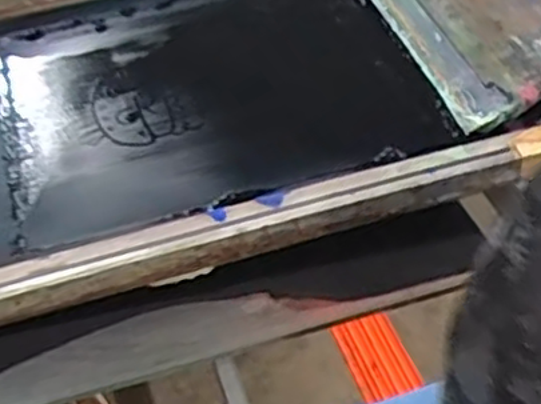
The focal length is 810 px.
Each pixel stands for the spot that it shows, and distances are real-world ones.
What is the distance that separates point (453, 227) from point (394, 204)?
66 millimetres

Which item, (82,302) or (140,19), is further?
(140,19)

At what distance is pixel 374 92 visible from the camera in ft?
2.016

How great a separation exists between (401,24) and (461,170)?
7.36 inches

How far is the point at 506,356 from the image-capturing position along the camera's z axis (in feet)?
0.716

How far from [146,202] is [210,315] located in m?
0.098

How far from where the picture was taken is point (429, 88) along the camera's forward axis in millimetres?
607

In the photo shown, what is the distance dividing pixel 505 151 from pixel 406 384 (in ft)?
1.380

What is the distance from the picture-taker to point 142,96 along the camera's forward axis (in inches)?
24.82

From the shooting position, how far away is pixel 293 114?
0.603 metres

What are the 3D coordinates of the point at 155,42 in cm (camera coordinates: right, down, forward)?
(-9.7, -13.5, 68.4)

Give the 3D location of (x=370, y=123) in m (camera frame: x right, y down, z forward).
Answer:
(0.073, -0.058, 0.591)

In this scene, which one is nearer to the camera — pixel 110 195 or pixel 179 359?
pixel 179 359

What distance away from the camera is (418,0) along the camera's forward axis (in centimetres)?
64.9

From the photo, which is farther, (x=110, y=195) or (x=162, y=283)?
(x=110, y=195)

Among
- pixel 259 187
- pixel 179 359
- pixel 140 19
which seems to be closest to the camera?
pixel 179 359

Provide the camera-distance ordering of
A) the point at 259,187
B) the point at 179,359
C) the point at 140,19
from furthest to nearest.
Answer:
1. the point at 140,19
2. the point at 259,187
3. the point at 179,359

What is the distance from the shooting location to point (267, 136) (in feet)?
1.928

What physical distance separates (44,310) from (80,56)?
0.259 metres

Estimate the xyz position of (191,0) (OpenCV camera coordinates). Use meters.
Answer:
(-0.070, -0.180, 0.723)

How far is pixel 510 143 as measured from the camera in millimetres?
530

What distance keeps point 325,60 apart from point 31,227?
10.19 inches

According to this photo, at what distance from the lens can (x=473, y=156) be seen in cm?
52.6
